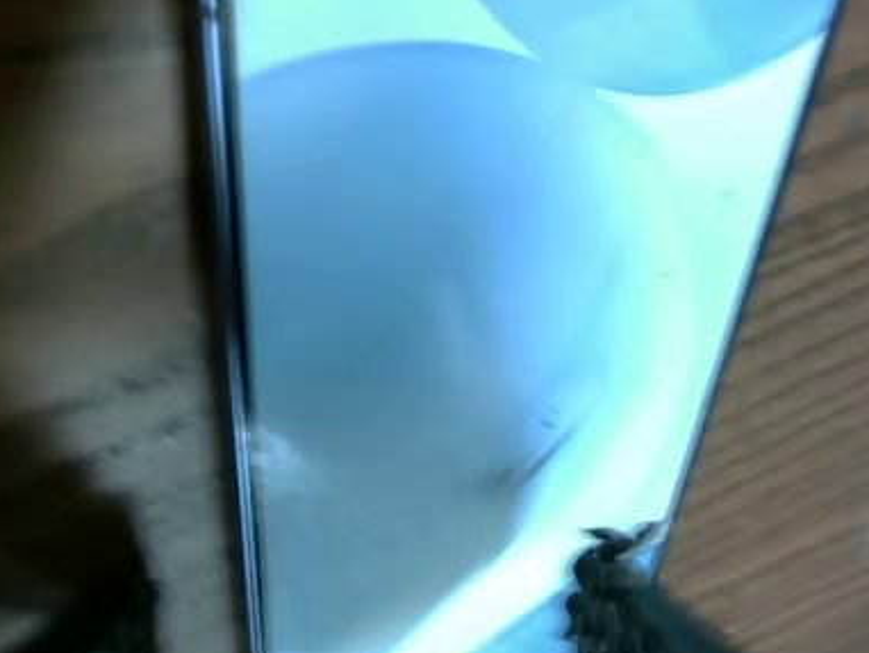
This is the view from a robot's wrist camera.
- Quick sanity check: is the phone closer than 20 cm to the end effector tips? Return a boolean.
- True
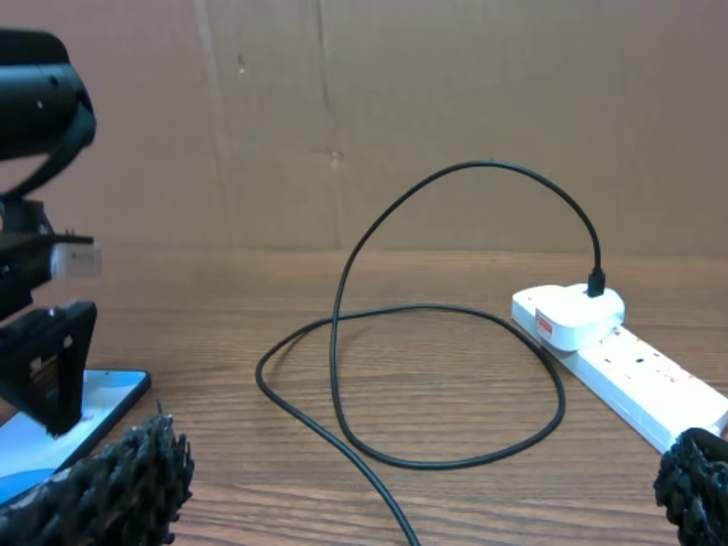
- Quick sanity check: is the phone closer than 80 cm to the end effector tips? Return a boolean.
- True
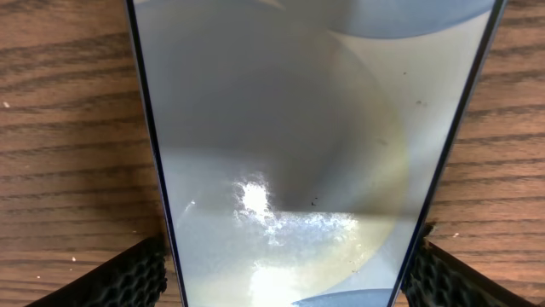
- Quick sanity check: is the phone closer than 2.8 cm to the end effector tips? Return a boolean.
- False
